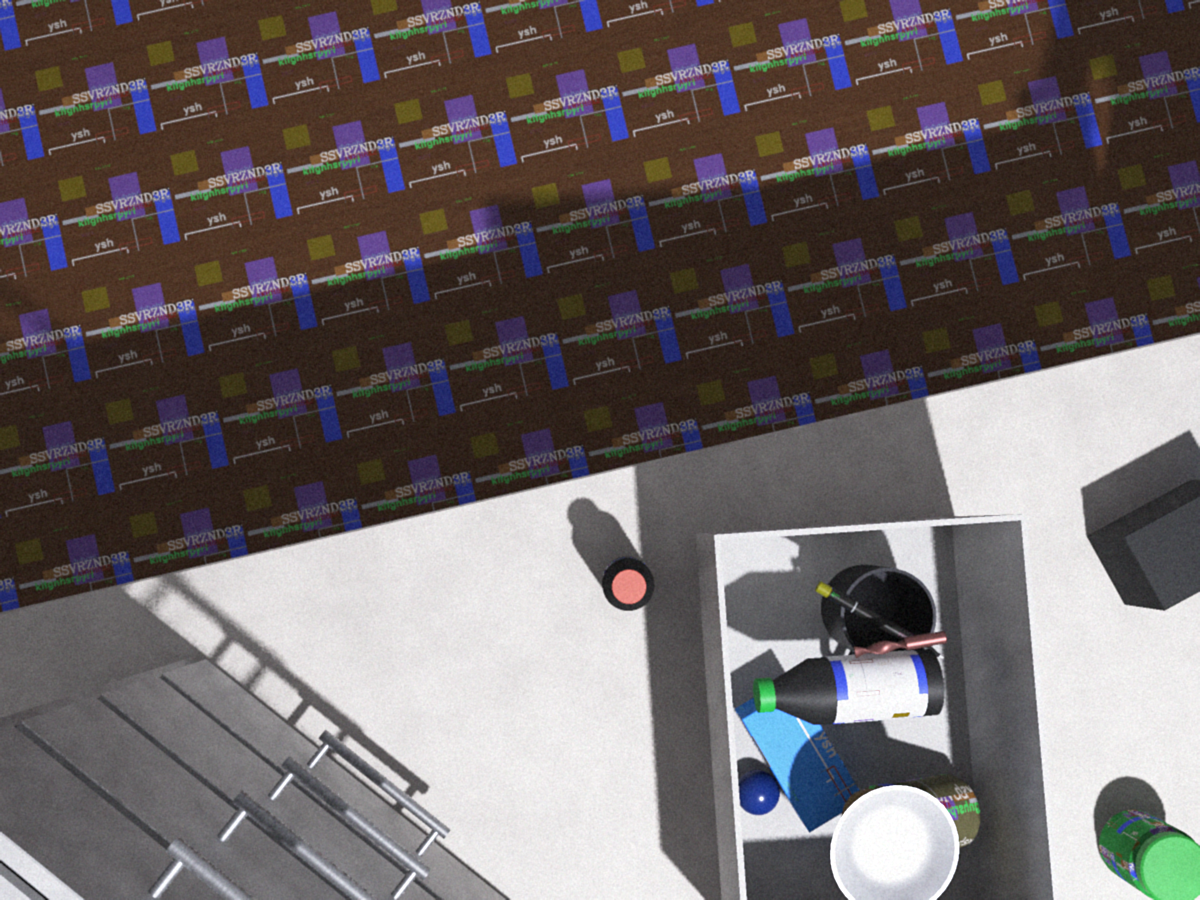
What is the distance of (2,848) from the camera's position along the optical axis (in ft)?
2.40

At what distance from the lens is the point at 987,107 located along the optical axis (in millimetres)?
2056

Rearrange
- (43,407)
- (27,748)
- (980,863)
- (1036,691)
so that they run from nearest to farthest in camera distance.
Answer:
1. (27,748)
2. (1036,691)
3. (980,863)
4. (43,407)

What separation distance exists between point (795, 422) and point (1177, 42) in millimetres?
858

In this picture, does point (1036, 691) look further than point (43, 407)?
No

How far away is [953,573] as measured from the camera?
129.6cm

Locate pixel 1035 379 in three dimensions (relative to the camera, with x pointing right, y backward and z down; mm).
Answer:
(438, -1310, -71)

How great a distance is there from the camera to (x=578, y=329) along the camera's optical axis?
2.04 m

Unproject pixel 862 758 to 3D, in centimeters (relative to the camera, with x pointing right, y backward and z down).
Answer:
(25.9, -128.6, 30.4)

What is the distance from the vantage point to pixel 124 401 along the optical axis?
2032mm

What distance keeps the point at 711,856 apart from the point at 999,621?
14.56 inches

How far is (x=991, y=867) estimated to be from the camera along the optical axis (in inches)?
48.80

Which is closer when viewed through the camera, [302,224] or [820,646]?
[820,646]

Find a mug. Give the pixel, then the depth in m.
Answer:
[882, 598], 1.291 m

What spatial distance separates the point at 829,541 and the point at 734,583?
104 mm

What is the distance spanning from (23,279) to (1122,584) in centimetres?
166.0

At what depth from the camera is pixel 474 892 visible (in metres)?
1.22

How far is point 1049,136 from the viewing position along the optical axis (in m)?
2.05
